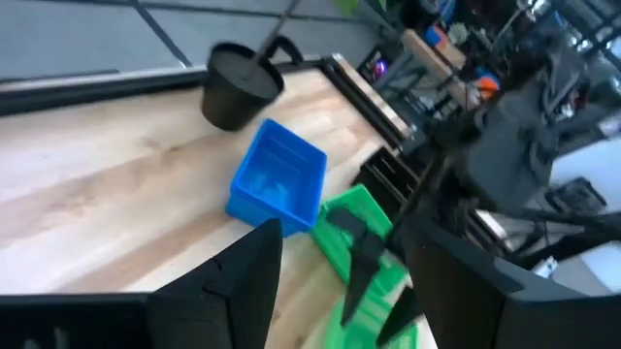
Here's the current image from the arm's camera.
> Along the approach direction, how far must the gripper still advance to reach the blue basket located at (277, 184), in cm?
35.6
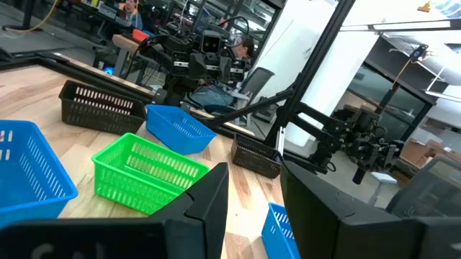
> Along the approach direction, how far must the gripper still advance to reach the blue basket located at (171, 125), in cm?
39.6
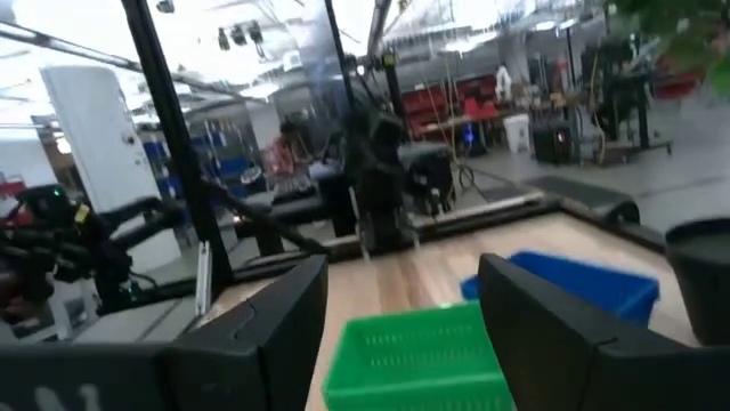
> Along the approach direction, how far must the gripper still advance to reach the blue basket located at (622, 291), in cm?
21.1
